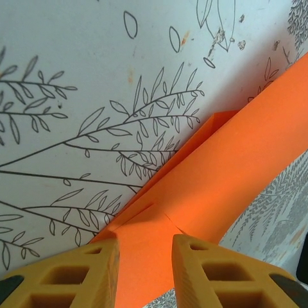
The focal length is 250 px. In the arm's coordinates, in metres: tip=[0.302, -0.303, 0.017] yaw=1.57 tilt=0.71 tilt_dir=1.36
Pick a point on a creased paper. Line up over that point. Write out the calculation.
Creased paper: pixel (245, 141)
Where the gripper would land: (134, 237)
Offset right in the image ≈ 0.059 m
Offset up in the image ≈ 0.022 m
Image right, in the arm's axes = (cos(yaw), sin(yaw)) = (cos(1.57), sin(1.57)) = (0.001, 1.000)
Image up, in the arm's axes = (-sin(yaw), cos(yaw)) = (-1.000, 0.001)
Move = offset right × image right + offset up × image up = 0.059 × (0.001, 1.000) + 0.022 × (-1.000, 0.001) = (-0.022, 0.059) m
New position = tip + move = (0.302, -0.303) + (-0.022, 0.059) = (0.280, -0.244) m
Length of the move = √((-0.022)² + 0.059²) = 0.063 m
Lined up already (within 0.02 m)? 0.063 ≥ 0.02, so no
